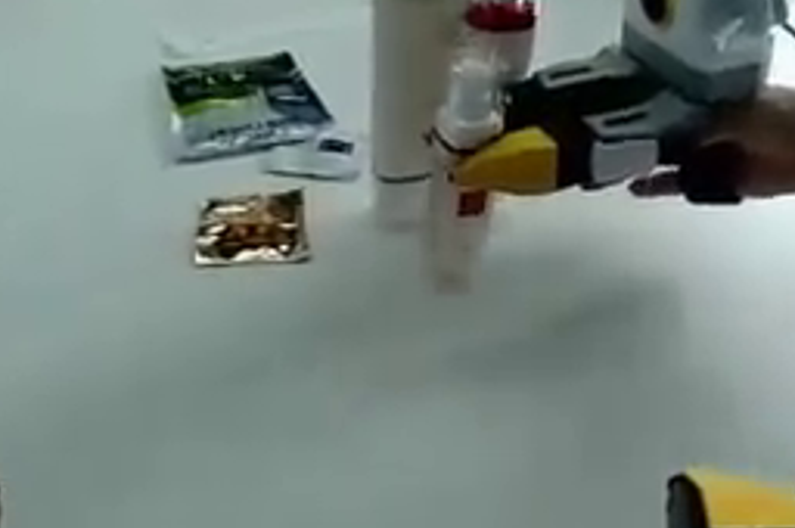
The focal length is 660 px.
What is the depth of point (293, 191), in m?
0.41
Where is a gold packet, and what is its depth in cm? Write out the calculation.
Location: (246, 228)
Opposite edges: (195, 231), (304, 226)
Size in pixels = sqrt((304 - 195)^2 + (231 - 226)^2) = 109 px
True size: about 6.4 cm
Distance = focal length * true size / size in pixels = 660 * 6.4 / 109 = 38.8 cm
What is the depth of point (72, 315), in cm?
31.7
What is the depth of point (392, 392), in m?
0.28
